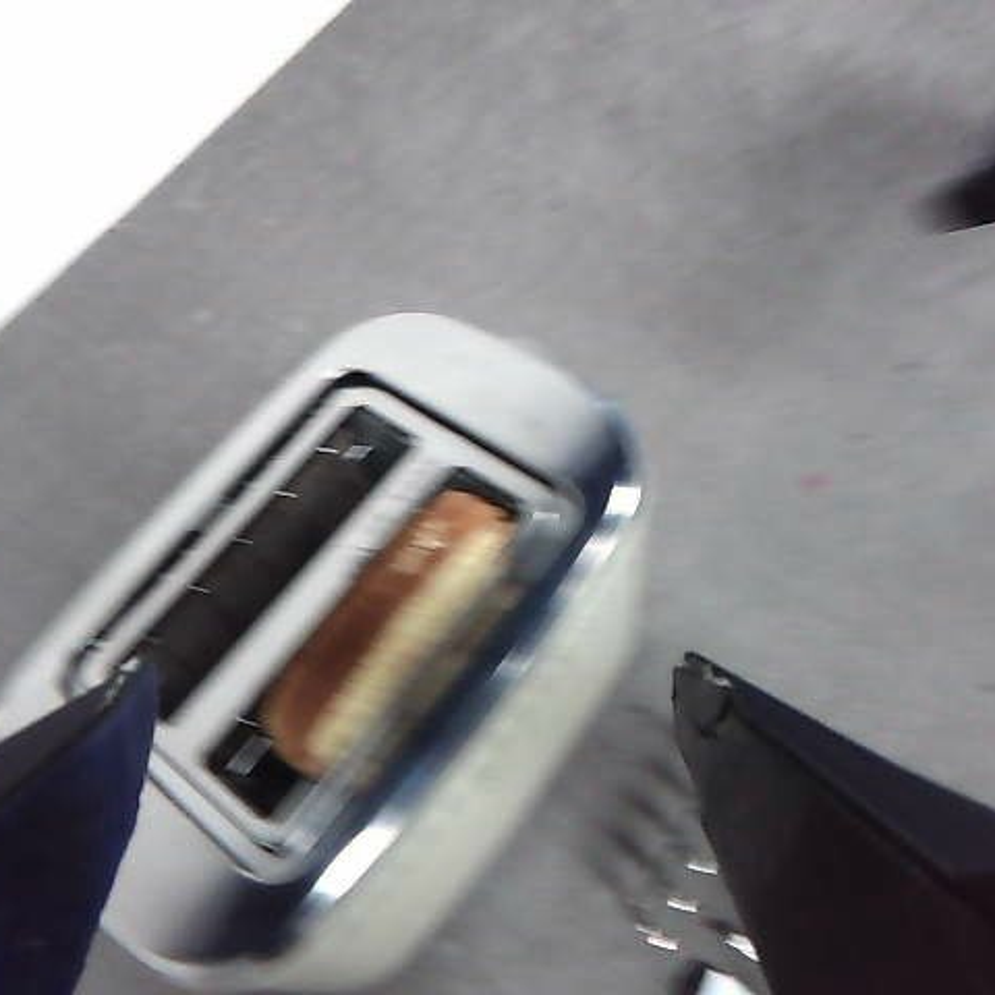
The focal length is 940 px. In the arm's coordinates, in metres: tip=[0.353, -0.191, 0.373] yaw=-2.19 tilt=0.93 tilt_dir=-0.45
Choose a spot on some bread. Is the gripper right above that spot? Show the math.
Bread: pixel (392, 633)
Going straight down, the gripper lands at: (602, 958)
Gap right in the image ~ -0.039 m
Gap up in the image ~ 0.068 m
Image right, in the arm's axes = (cos(yaw), sin(yaw)) = (cos(-2.19), sin(-2.19)) = (-0.580, -0.814)
Image up, in the arm's axes = (-sin(yaw), cos(yaw)) = (0.814, -0.580)
Move = gap right * image right + gap up * image up = -0.039 * (-0.580, -0.814) + 0.068 * (0.814, -0.580) = (0.078, -0.008) m
New position = tip + move = (0.353, -0.191) + (0.078, -0.008) = (0.431, -0.199) m
Distance to move = sqrt(0.078**2 + (-0.008)**2) = 0.078 m
Lined up (within 0.02 m)? 0.078 >= 0.02, so no
